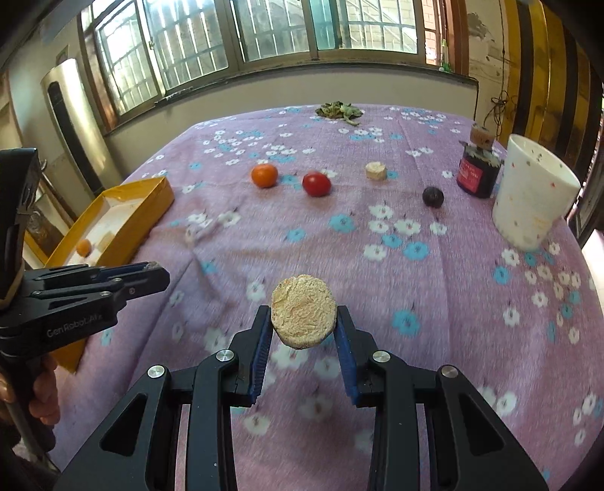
Q: Which lies at the greater depth: the surface at [123, 160] or the surface at [227, 77]?
A: the surface at [123, 160]
Q: Which lies at the greater depth: the surface at [382, 360] or the surface at [231, 280]?
A: the surface at [231, 280]
Q: Which lies at the greater depth: the surface at [171, 250] or the surface at [470, 362]?
A: the surface at [171, 250]
Q: Give the depth of the surface at [299, 257] relative to the camera.
A: 21.1 cm
Q: What's the as-the-crow-flies distance from the surface at [382, 360] to the surface at [123, 160]?
A: 233.7 cm
